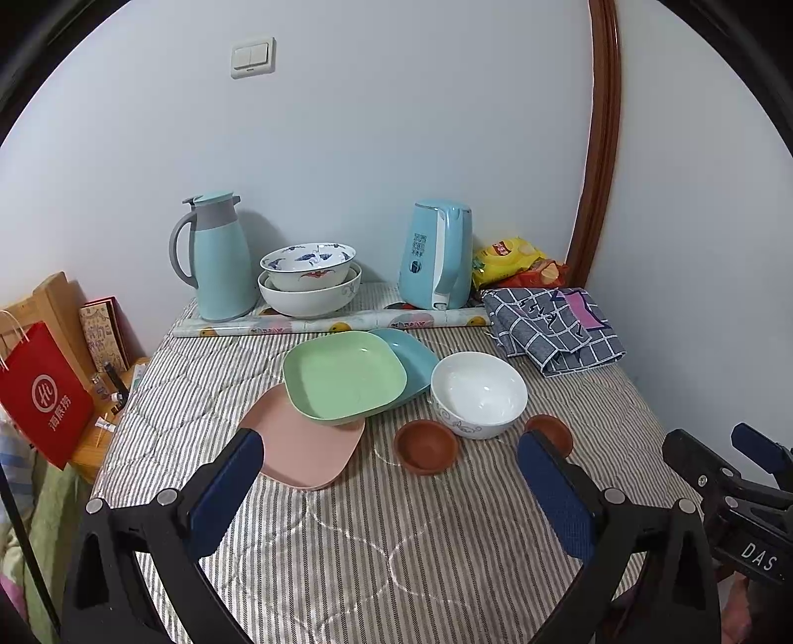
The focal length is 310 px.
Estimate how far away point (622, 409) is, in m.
0.403
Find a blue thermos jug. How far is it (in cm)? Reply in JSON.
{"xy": [439, 249], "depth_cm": 50.3}
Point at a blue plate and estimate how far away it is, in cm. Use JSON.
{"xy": [417, 358], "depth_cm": 46.1}
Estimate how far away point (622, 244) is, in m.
0.555
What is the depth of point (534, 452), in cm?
9.6
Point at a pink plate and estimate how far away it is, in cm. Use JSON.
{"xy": [307, 455], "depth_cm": 32.9}
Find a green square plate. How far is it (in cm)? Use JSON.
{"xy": [345, 376], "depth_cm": 39.3}
